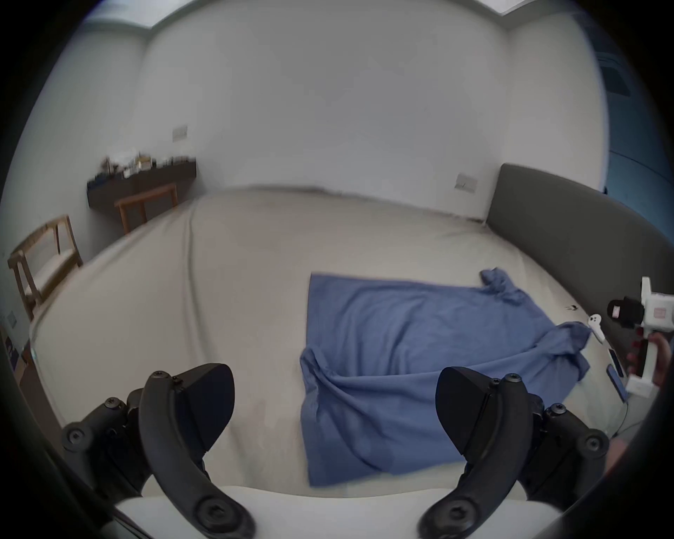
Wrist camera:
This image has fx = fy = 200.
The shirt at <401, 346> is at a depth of 29.0 centimeters.
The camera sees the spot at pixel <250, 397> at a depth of 19.9 centimeters.
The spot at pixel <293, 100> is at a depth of 94.0 centimeters.
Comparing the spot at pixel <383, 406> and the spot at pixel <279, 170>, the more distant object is the spot at pixel <279, 170>.
